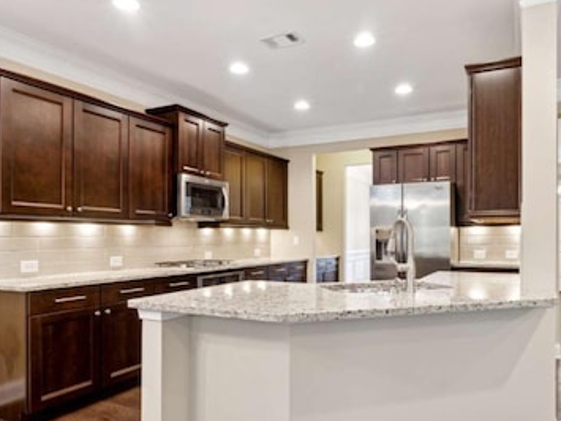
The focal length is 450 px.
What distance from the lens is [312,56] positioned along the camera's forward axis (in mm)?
3843

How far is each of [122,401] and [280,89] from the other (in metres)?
3.20

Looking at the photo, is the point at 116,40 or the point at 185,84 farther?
the point at 185,84

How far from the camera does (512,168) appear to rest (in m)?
2.68

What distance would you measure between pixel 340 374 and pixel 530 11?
2.25 meters

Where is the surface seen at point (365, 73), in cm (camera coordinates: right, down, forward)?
(81, -128, 423)

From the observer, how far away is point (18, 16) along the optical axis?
3.26 m

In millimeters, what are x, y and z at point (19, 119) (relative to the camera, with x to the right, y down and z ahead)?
(-1821, -637, 3318)

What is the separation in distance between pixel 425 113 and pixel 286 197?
2310mm

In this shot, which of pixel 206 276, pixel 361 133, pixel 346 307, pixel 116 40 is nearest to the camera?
pixel 346 307

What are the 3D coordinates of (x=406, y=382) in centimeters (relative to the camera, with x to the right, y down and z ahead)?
(64, 86, 222)

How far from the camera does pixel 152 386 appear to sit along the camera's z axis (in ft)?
7.25

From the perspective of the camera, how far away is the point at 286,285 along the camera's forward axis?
286 cm

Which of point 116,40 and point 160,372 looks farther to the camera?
point 116,40

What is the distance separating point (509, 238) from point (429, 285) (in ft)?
9.80

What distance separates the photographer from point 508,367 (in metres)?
2.35

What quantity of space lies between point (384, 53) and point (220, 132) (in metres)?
2.20

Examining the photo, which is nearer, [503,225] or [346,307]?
[346,307]

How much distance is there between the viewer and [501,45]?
3497 mm

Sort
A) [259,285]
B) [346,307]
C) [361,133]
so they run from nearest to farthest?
[346,307] < [259,285] < [361,133]

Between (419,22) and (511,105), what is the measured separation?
3.10 ft

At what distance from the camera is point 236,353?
2221mm

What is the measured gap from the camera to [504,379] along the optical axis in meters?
2.35
